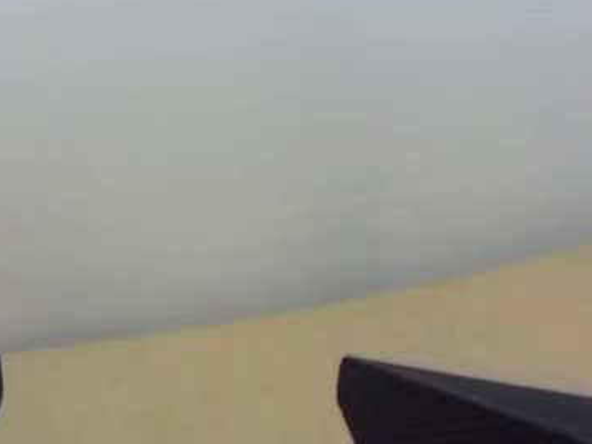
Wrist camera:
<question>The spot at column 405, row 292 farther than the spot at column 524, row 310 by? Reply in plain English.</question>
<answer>7.9 cm behind.</answer>
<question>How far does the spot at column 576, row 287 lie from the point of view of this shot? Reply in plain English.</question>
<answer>Roughly 55.2 cm.</answer>
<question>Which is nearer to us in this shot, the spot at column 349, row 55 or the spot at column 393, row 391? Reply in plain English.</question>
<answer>Pretty sure it's the spot at column 393, row 391.</answer>
